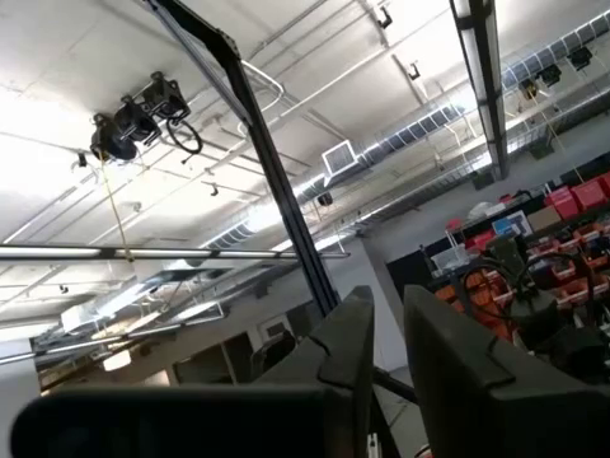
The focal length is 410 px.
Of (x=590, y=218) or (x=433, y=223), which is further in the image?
(x=433, y=223)

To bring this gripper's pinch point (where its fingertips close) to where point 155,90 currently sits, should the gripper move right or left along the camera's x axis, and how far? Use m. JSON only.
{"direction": "left", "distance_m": 0.872}

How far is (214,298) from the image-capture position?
5.26m

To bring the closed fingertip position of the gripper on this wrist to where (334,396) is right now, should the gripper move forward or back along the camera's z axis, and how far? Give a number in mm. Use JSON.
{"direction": "back", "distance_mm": 65}

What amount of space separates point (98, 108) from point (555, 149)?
4.23 metres

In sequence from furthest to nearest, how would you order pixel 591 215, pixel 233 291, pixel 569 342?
pixel 233 291 → pixel 591 215 → pixel 569 342

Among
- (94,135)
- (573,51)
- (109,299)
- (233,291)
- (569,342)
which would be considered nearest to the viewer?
(569,342)

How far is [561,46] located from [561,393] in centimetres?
406.0

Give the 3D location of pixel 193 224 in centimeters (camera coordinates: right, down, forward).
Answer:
(-110.5, -4.4, 426.8)

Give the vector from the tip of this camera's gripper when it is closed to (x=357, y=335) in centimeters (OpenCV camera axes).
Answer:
(-1.2, 0.0, -3.3)

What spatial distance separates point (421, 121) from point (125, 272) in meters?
3.38

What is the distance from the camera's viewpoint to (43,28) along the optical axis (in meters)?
1.96

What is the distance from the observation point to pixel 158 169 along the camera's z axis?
326.3 cm

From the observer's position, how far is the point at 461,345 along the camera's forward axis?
68mm

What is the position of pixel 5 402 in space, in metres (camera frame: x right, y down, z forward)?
(-3.053, 1.782, 4.496)

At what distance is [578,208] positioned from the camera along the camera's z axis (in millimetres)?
2001

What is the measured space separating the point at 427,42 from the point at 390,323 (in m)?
3.03

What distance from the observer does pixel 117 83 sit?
2.37 m

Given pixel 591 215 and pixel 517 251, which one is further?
pixel 591 215

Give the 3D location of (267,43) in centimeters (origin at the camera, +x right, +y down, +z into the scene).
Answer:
(-22.2, -112.6, 253.5)

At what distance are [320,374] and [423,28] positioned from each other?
326.9 cm

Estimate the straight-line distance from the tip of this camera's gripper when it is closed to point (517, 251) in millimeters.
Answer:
736

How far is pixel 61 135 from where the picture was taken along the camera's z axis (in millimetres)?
2557

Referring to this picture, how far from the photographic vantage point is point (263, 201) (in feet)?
13.69

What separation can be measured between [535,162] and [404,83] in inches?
77.04

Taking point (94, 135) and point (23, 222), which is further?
point (23, 222)

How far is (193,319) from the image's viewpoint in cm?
549.0
